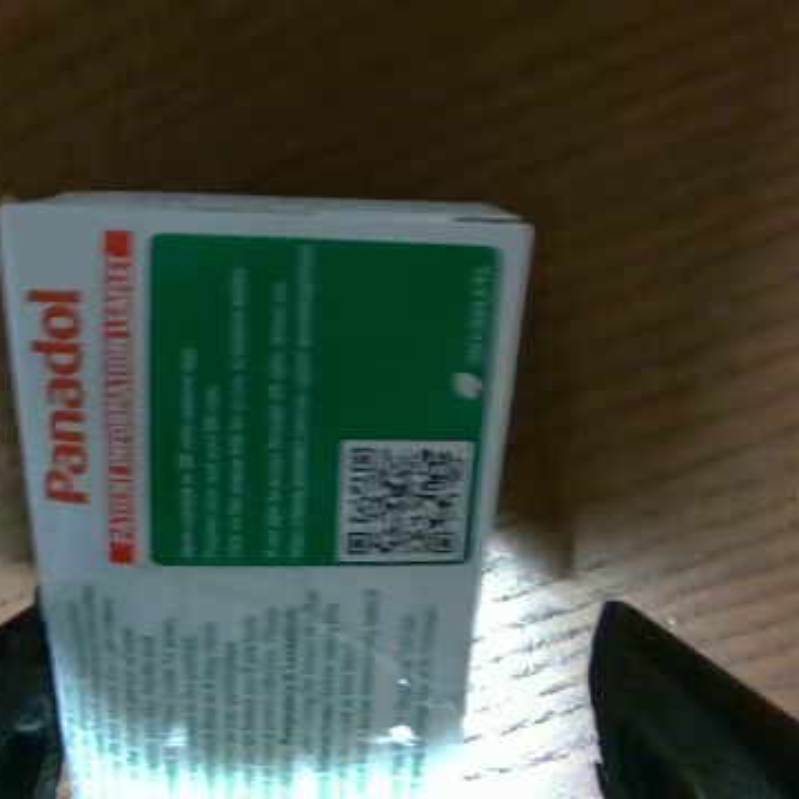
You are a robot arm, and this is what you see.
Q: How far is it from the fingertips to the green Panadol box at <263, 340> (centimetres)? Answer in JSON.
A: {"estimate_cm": 4.8}
